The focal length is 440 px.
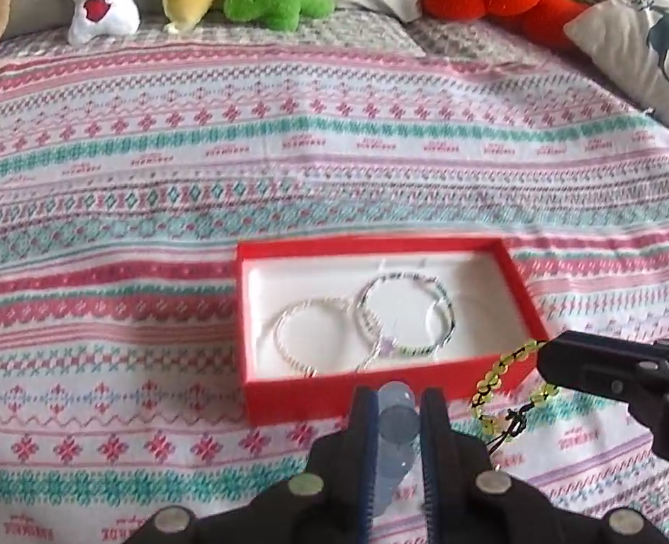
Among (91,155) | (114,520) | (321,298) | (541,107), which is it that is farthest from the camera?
(541,107)

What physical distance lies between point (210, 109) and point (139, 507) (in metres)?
0.35

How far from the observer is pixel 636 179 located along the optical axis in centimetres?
43.8

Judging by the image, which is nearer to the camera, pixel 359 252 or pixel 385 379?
pixel 385 379

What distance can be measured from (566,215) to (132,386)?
1.386 ft

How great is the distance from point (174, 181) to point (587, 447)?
14.73 inches

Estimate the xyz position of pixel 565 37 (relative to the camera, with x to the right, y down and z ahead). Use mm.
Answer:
(443, -484, 698)

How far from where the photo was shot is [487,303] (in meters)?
0.28

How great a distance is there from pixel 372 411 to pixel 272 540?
0.164 feet

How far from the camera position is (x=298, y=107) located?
41.5 cm

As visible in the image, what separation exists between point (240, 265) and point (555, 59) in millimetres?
795

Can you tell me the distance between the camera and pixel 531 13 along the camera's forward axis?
2.322 feet

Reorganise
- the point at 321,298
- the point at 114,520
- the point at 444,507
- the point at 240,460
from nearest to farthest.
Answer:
the point at 444,507, the point at 114,520, the point at 240,460, the point at 321,298

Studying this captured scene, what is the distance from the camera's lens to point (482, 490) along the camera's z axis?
0.07 meters

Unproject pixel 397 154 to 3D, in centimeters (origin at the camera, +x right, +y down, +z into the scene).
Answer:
(6.1, -11.8, 42.2)

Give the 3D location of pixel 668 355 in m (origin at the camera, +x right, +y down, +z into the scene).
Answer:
(0.123, 0.030, 0.126)

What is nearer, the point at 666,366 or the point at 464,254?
the point at 666,366

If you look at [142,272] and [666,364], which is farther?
[142,272]

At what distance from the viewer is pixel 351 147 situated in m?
0.41

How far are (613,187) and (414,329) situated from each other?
0.36 meters

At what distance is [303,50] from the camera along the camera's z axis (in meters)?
0.47

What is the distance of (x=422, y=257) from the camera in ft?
0.95

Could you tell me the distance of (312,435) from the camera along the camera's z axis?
0.806 ft
